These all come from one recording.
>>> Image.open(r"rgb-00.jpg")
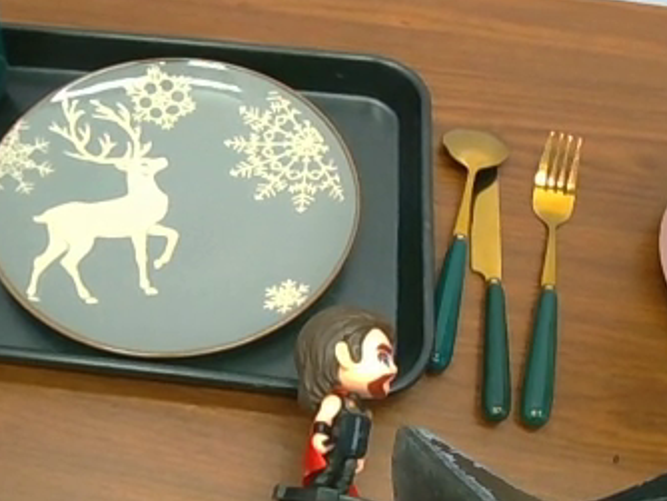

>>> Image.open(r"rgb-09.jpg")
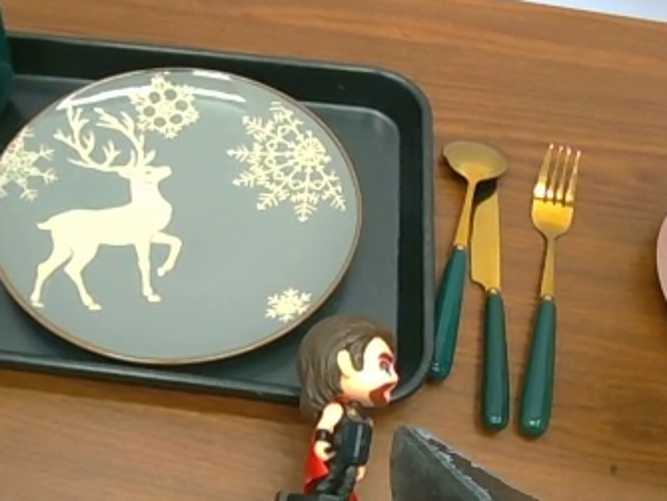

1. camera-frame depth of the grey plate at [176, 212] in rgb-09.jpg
Estimated at 45.2 cm.
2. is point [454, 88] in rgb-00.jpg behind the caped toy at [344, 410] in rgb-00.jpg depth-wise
yes
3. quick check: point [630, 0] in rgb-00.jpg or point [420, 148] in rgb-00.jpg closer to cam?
Point [420, 148] in rgb-00.jpg is nearer the lens.
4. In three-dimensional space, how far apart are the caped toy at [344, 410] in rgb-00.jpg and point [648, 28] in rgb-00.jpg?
About 40.3 cm.
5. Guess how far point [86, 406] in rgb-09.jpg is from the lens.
38.3 cm from the camera.
